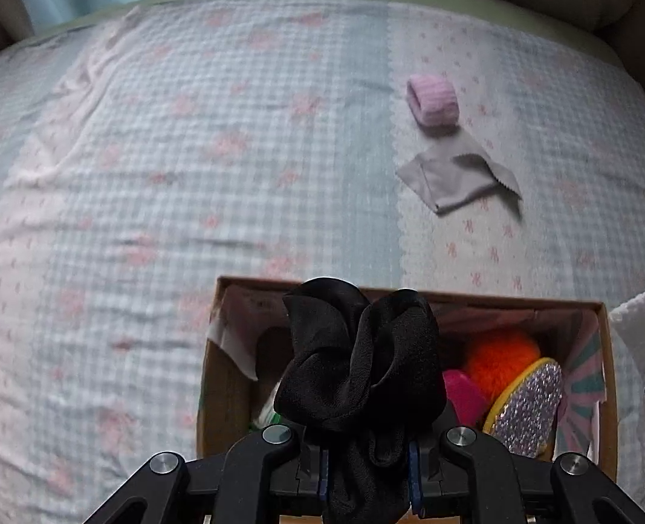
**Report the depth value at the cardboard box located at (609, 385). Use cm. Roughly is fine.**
I'd say 22 cm.

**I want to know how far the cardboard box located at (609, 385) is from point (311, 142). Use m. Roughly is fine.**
About 0.40 m, straight-line.

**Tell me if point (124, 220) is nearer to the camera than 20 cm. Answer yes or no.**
no

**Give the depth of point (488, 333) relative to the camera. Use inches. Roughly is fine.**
The camera is 11 in from point (488, 333).

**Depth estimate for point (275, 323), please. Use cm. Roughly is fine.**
33 cm, roughly.

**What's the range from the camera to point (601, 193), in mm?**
Somewhere near 397 mm.

